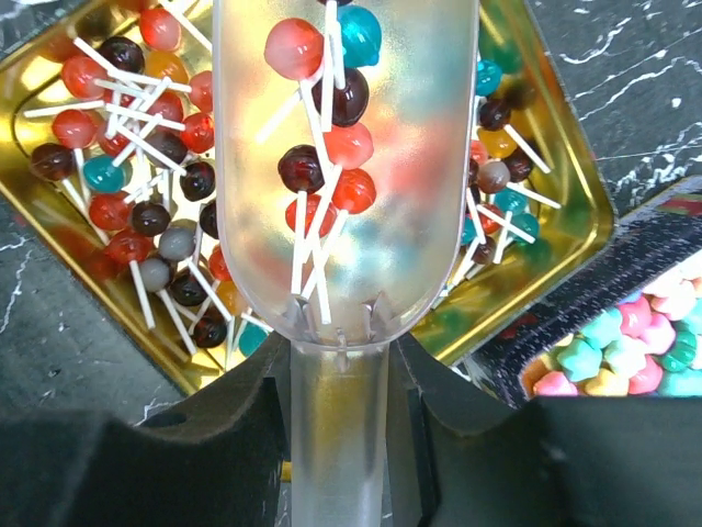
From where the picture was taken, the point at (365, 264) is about 4.6 in away.
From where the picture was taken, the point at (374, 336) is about 4.6 in away.
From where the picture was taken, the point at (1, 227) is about 7.2 in away.
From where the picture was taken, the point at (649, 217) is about 9.5 in away.
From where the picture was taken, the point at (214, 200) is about 7.4 in away.
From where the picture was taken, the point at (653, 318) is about 10.4 in away.
